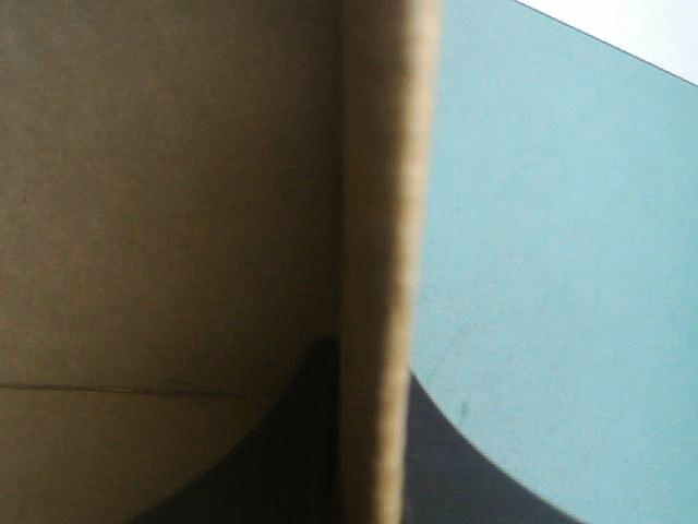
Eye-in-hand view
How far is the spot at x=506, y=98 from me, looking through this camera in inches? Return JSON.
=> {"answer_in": 18.1}
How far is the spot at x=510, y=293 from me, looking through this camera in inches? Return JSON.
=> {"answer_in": 16.2}
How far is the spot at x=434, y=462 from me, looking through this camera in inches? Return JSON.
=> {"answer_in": 2.9}
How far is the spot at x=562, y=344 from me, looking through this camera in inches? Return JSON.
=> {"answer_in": 16.3}
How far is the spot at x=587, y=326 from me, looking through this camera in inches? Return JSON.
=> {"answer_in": 16.6}
